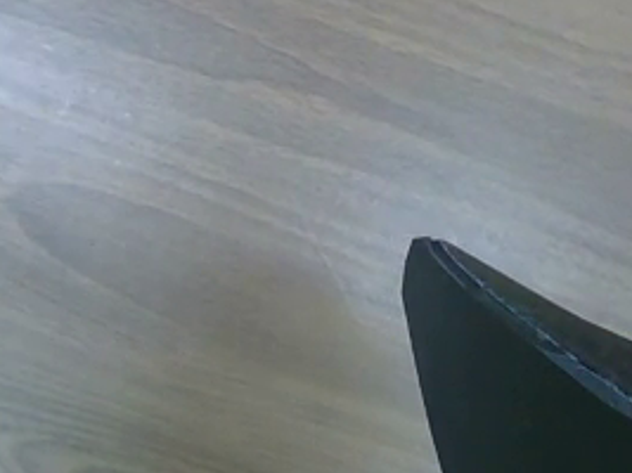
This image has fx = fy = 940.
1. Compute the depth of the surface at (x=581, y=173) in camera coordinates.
roughly 11.1 in
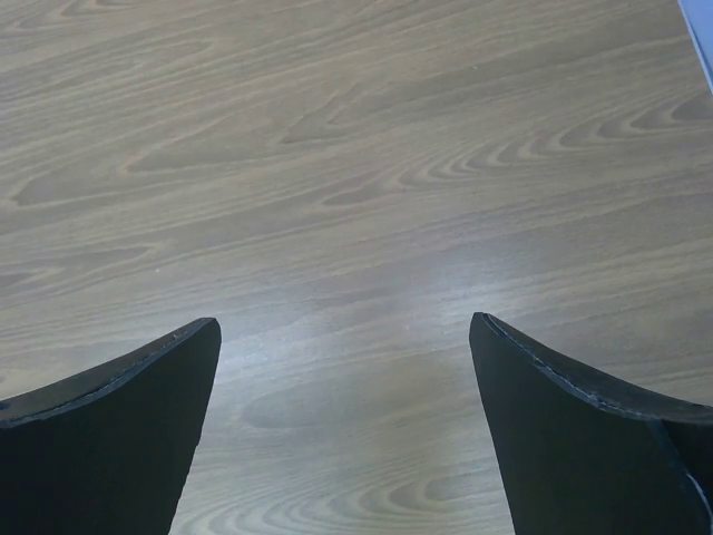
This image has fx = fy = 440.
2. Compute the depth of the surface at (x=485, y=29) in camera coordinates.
roughly 13.3 in
